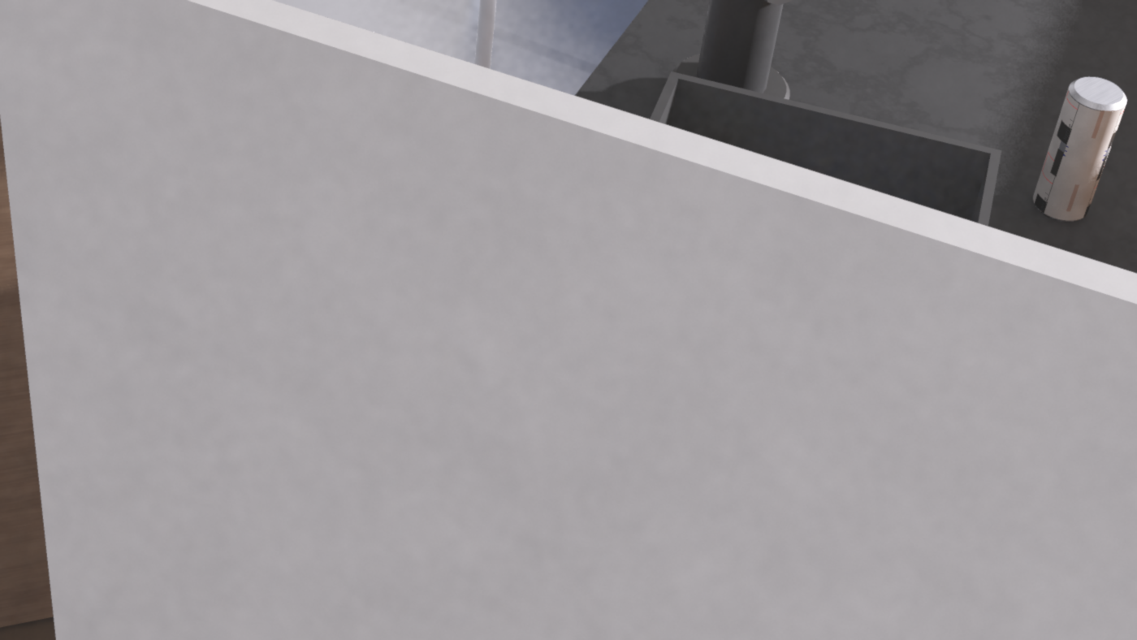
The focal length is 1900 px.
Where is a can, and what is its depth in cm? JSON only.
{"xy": [1078, 149], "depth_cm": 174.8}
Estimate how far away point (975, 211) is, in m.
1.66
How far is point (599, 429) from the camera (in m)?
0.91
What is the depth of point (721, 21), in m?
1.79
